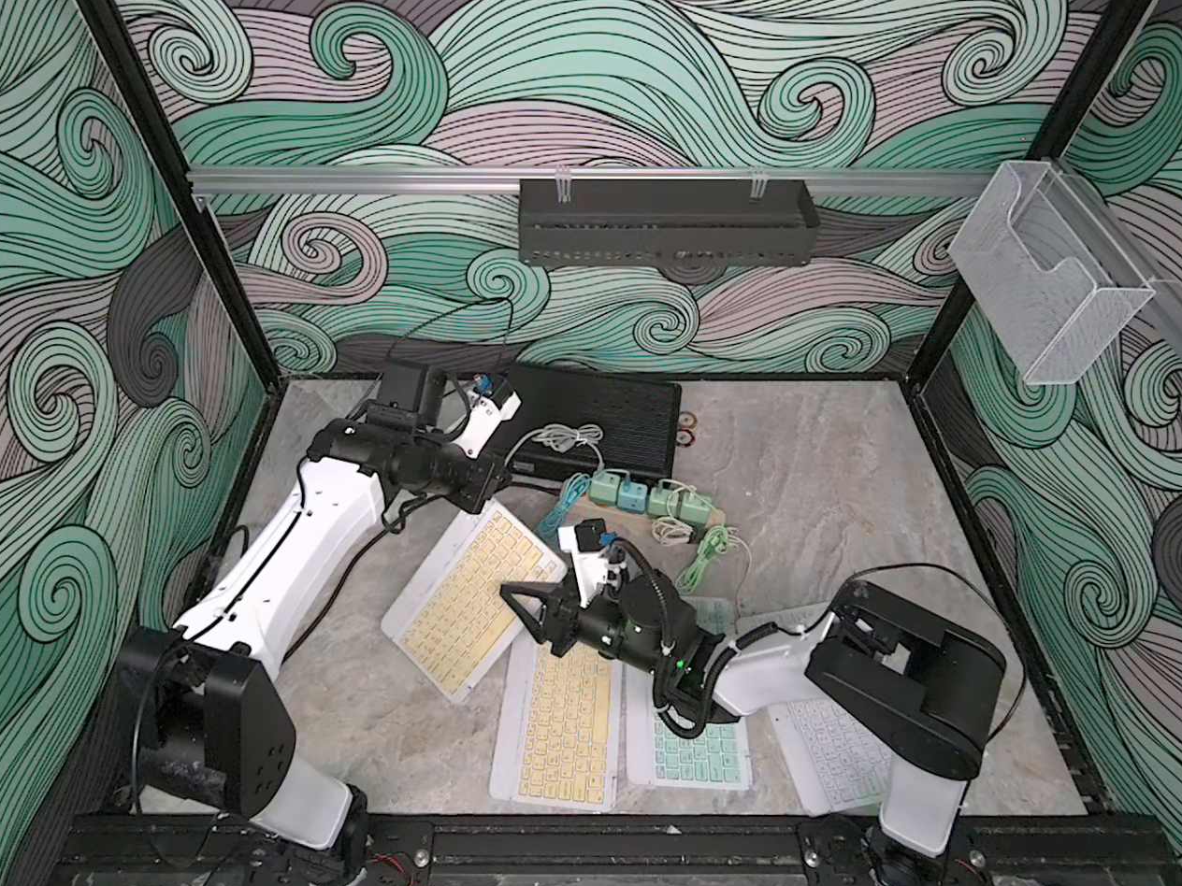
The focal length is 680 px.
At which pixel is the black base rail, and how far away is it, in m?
(113, 848), 0.770 m
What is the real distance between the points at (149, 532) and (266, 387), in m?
0.405
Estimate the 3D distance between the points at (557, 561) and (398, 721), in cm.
29.5
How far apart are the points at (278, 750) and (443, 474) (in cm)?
29.8
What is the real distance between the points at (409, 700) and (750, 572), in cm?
50.1
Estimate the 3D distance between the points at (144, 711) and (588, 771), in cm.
53.1
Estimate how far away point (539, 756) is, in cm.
82.2
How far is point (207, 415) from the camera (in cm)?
107.4
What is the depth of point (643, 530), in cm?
100.0
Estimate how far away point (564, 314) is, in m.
1.181
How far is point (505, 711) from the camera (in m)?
0.853
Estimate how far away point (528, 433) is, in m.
0.852
